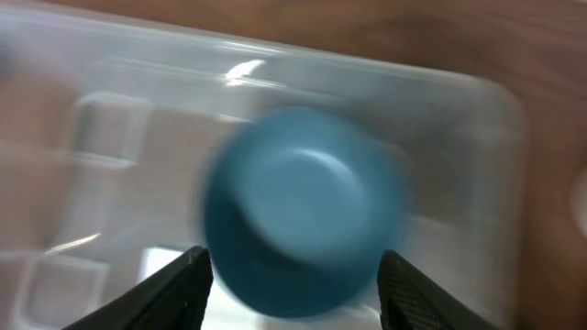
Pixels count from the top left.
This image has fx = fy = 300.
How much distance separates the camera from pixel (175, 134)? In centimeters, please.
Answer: Roughly 31.3 centimeters.
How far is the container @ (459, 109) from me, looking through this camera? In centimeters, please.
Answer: 31.8 centimeters or so.
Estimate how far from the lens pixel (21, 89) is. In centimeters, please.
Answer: I'd estimate 32.2 centimeters.
